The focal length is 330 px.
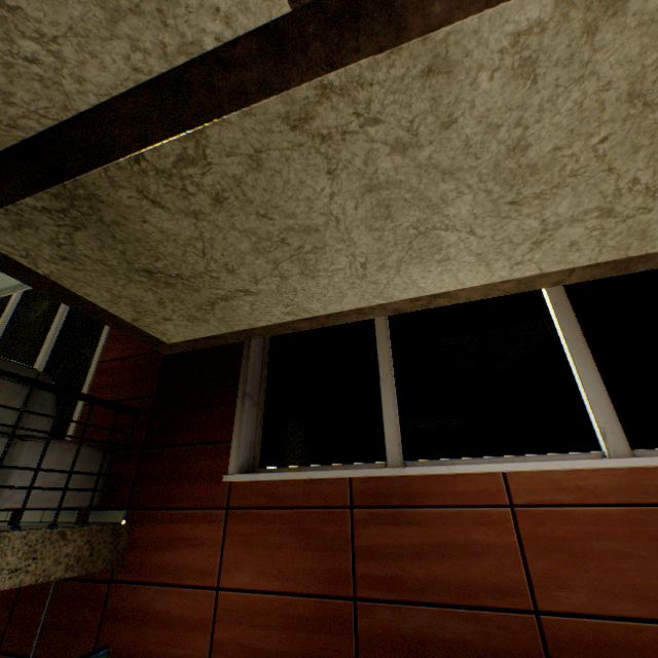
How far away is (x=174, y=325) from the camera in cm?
295

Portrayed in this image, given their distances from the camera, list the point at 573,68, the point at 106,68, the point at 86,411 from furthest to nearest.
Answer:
the point at 86,411 > the point at 573,68 > the point at 106,68

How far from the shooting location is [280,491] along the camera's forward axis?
2.48 m

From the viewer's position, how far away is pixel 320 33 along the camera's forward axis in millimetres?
1132

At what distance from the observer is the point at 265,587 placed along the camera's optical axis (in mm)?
2229

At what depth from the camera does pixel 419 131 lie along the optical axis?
1432 millimetres

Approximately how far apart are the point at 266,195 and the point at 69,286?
1765mm

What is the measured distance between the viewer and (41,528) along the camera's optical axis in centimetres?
216

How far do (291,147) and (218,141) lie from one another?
323 mm

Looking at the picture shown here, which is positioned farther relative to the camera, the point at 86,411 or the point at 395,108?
the point at 86,411

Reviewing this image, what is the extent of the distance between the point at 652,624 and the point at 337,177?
2.68 m

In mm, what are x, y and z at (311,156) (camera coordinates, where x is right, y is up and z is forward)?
(-84, 803, 1533)

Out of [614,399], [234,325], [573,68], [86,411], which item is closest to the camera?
[573,68]

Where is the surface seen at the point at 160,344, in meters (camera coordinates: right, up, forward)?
(-1.69, -0.16, 3.31)

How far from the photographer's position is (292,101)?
4.33 feet

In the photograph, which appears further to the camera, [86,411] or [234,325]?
[86,411]

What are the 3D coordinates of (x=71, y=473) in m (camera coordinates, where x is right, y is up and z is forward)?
(-2.05, -1.15, 2.62)

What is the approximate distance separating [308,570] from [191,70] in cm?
277

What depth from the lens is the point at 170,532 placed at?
263 centimetres

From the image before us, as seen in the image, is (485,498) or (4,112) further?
(485,498)

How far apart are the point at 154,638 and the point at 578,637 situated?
2.65m

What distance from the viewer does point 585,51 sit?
46.7 inches

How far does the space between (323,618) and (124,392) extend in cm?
280
